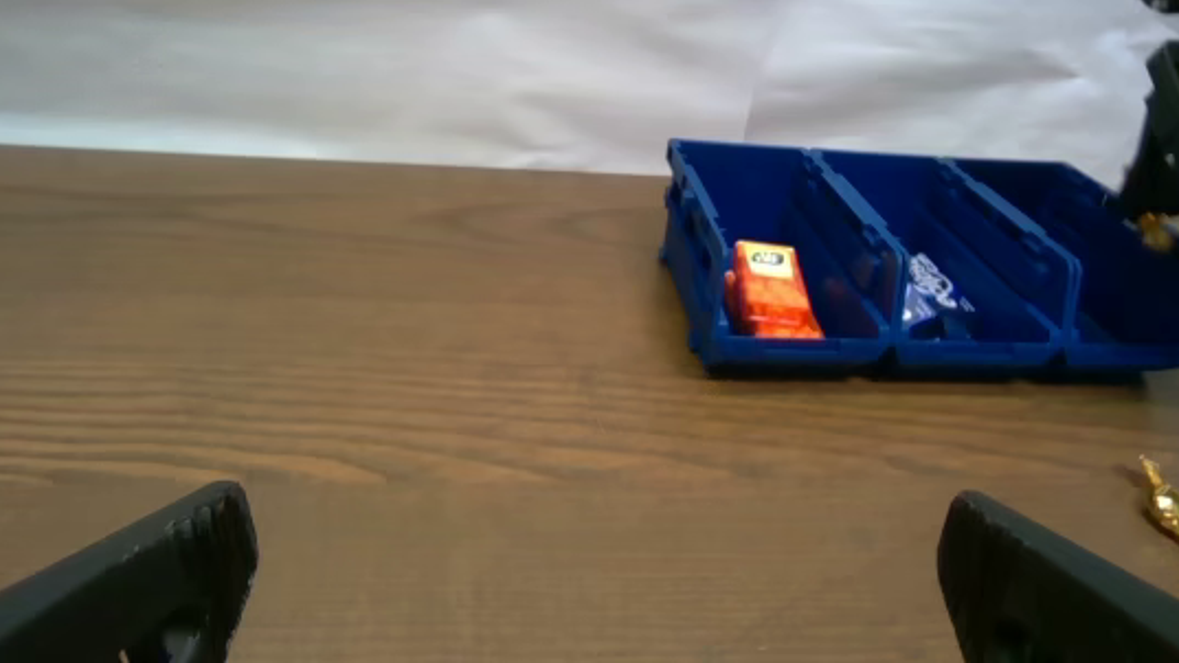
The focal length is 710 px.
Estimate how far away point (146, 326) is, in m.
0.394
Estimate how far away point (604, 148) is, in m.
0.618
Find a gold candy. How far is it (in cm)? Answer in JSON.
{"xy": [1175, 510], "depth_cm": 32.8}
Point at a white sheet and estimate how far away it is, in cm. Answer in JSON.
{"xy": [477, 18], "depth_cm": 55.3}
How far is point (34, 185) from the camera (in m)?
0.523
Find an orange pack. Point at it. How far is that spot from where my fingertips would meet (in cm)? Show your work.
Where the fingertips would meet: at (583, 533), depth ≈ 9.6 cm
Orange pack: at (765, 290), depth ≈ 39.6 cm
Ahead = object depth − fingertip depth = 39.6 − 9.6 = 30.0 cm
Right of the fingertips ≈ 10.2 cm
Down from the fingertips ≈ -2.4 cm
Distance = √(ahead² + right² + down²) = √(30.0² + 10.2² + (-2.4)²) = 31.8 cm
